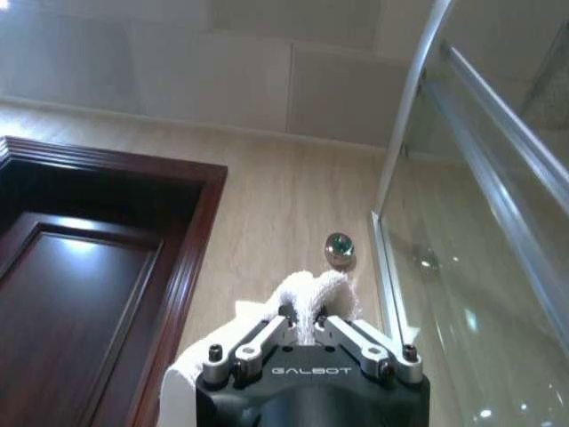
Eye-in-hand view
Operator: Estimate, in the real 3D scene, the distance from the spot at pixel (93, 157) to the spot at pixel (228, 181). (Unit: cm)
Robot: 50.0 centimeters.
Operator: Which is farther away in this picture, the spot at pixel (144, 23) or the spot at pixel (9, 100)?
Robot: The spot at pixel (9, 100).
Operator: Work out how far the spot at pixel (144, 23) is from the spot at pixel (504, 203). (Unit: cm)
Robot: 118.4 centimeters.
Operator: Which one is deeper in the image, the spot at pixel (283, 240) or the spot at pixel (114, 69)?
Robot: The spot at pixel (114, 69).
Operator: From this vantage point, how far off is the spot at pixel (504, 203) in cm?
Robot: 43.6 centimeters.
